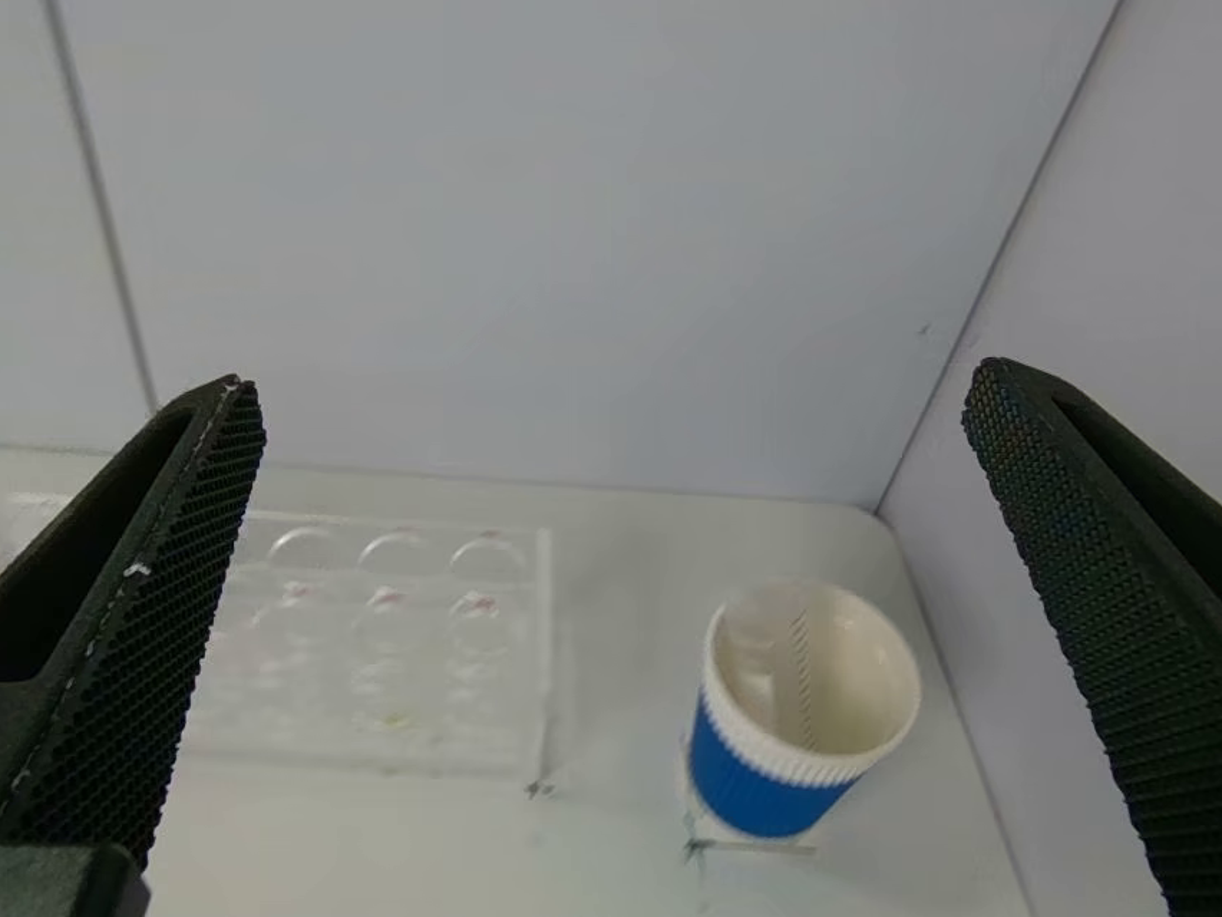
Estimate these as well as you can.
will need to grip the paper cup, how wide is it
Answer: Around 10.0 centimetres
